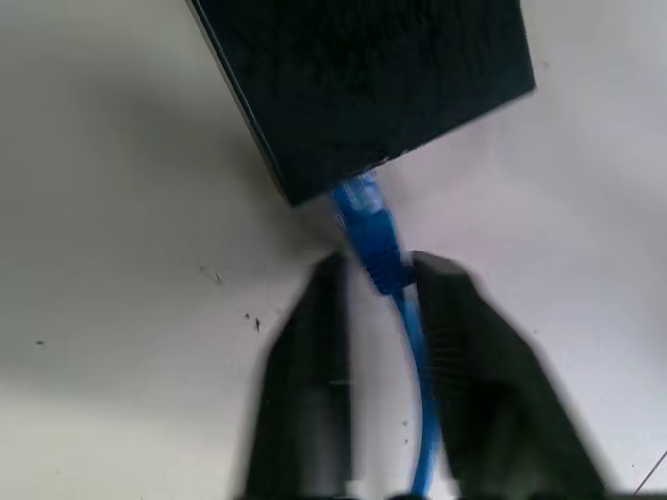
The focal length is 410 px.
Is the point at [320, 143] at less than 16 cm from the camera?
yes
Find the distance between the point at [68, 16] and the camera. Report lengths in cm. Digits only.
7.4
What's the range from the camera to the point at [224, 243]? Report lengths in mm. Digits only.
96
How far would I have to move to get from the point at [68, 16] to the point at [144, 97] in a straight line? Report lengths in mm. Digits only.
18
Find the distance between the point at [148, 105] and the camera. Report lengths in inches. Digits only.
3.2
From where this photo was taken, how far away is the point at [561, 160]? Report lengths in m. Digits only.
0.108
